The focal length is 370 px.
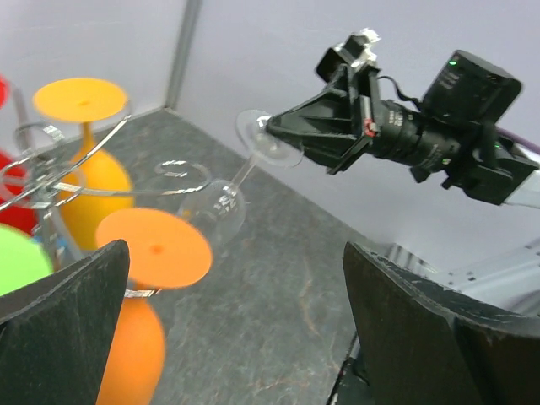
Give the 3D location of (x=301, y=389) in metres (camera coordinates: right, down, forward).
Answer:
(0.047, 0.284, 0.555)

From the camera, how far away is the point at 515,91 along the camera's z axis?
1.172 feet

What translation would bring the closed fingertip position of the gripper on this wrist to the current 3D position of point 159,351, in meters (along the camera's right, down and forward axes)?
(-0.071, 0.094, 0.121)

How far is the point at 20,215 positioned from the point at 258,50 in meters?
0.696

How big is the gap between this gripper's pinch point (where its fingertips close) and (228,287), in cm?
51.3

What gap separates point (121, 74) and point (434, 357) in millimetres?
890

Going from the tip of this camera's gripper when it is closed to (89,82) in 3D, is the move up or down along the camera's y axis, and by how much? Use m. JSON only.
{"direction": "up", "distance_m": 0.133}

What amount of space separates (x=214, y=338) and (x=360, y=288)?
0.482 m

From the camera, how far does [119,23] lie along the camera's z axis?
2.403 ft

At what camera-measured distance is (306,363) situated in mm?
591

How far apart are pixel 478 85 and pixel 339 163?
0.142 meters

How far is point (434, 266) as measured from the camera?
0.909 m

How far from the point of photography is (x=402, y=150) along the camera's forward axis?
0.380 meters

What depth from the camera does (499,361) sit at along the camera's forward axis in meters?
0.063

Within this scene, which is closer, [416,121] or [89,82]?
[89,82]

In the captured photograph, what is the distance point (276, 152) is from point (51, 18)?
1.817 feet

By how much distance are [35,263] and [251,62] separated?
0.809m

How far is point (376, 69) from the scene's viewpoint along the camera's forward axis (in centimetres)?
37.2

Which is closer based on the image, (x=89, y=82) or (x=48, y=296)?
(x=48, y=296)

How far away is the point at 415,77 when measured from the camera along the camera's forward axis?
74.7 cm

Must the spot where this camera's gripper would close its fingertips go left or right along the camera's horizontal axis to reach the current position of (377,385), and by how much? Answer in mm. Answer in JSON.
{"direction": "right", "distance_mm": 47}

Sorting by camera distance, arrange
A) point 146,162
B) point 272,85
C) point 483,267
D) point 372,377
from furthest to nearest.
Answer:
point 272,85 → point 146,162 → point 483,267 → point 372,377

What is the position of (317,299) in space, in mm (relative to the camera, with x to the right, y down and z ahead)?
(89, 184, 700)

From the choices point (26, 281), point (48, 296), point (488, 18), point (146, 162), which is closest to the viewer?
point (48, 296)

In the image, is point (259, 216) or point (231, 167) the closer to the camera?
point (259, 216)

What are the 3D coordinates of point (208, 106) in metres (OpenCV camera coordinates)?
(-0.173, -0.268, 1.011)

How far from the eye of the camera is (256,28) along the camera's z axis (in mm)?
855
